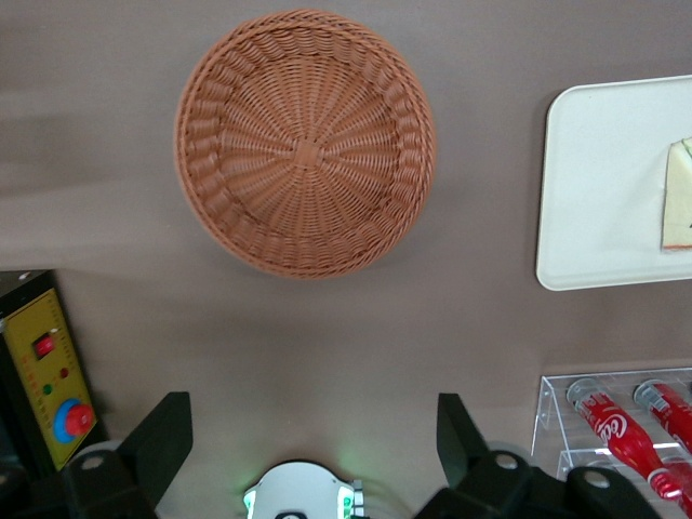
The basket located at (306, 140) — how far ahead of the fingertips along the approach axis in m? -> approx. 0.367 meters
up or down in the cam view to aim at the basket located at (306, 140) -> up
am i left of the basket located at (306, 140)
Write 1 for yes and 0 for no. -> 0
